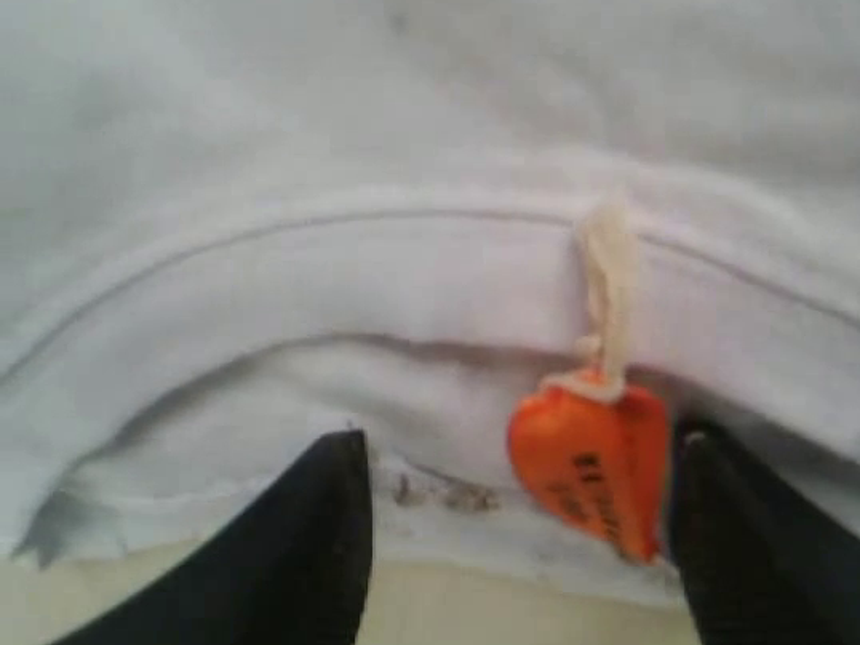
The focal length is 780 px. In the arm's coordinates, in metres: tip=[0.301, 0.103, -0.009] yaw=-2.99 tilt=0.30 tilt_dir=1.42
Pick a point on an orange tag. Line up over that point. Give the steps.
Orange tag: pixel (592, 463)
Spot straight below the gripper: (523, 444)
Error right in the image ≈ 0.010 m
Error up in the image ≈ 0.008 m (as if seen from straight overhead; perspective puts the point's pixel below the landing spot)
Image right, in the arm's axes = (cos(yaw), sin(yaw)) = (cos(-2.99), sin(-2.99)) = (-0.989, -0.151)
Image up, in the arm's axes = (-sin(yaw), cos(yaw)) = (0.151, -0.989)
Move = error right × image right + error up × image up = 0.010 × (-0.989, -0.151) + 0.008 × (0.151, -0.989) = (-0.009, -0.009) m
New position = tip + move = (0.301, 0.103) + (-0.009, -0.009) = (0.292, 0.094) m
Distance to move = √((-0.009)² + (-0.009)²) = 0.013 m
Already lined up (within 0.02 m)? 0.013 < 0.02, so yes
